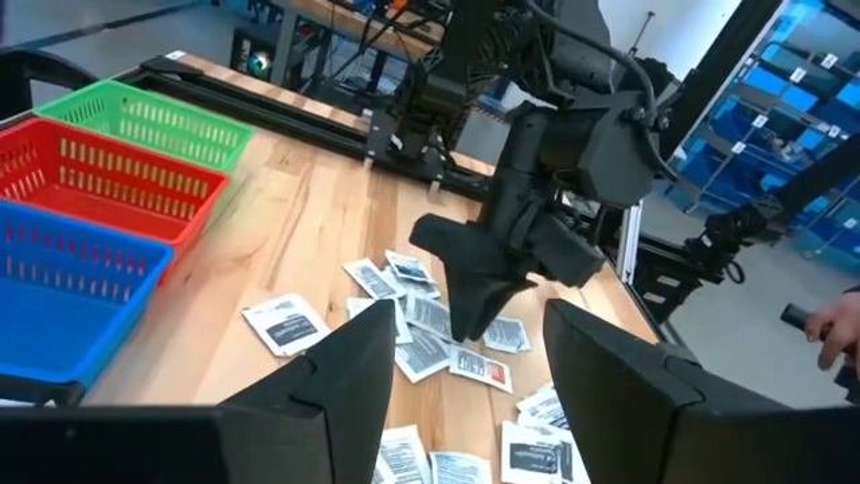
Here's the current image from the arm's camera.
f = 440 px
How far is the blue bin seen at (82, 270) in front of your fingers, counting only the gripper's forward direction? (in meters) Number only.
0.169
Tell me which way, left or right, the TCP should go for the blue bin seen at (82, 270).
left
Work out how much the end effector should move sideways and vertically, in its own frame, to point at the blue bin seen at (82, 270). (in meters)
left 0.246, down 0.059
